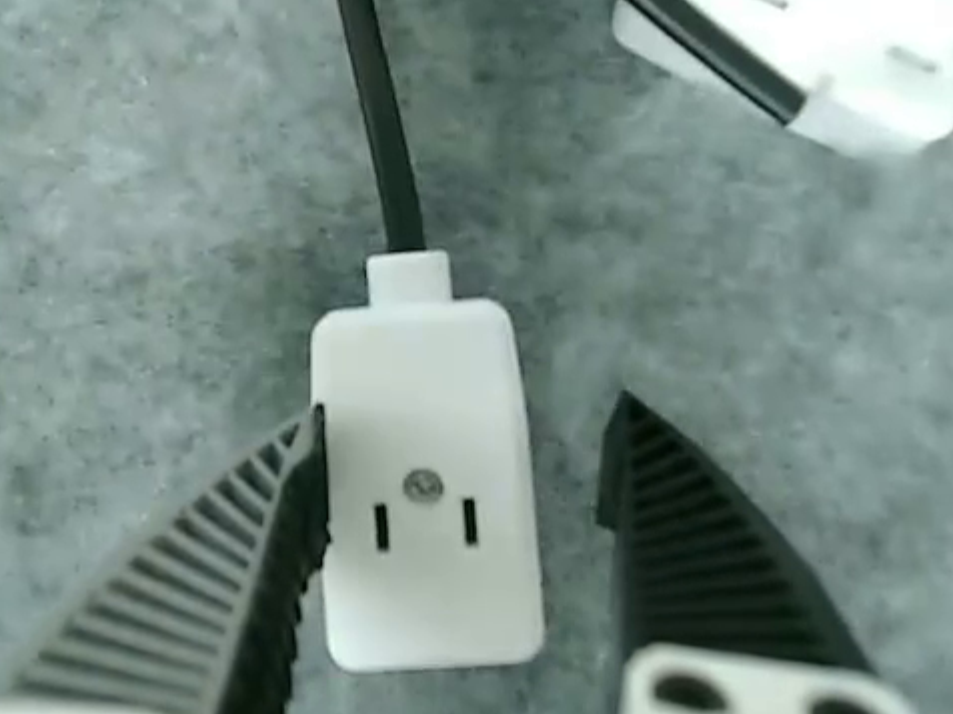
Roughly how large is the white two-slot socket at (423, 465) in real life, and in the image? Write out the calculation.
Physical size ≈ 5.4 cm
Opposite edges: (408, 255), (438, 666)
Size in the image = √((438 − 408)² + (666 − 255)²) = 412 px
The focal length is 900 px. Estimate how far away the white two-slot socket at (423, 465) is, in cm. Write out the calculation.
Distance = focal length × physical size / size in the image = 900 × 5.4 / 412 = 11.8 cm
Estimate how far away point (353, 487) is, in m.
0.119
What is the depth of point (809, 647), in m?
0.082
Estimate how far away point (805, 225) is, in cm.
14.2
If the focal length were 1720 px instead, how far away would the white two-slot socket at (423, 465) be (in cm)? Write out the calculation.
Distance = focal length × physical size / size in the image = 1720 × 5.4 / 412 = 22.5 cm
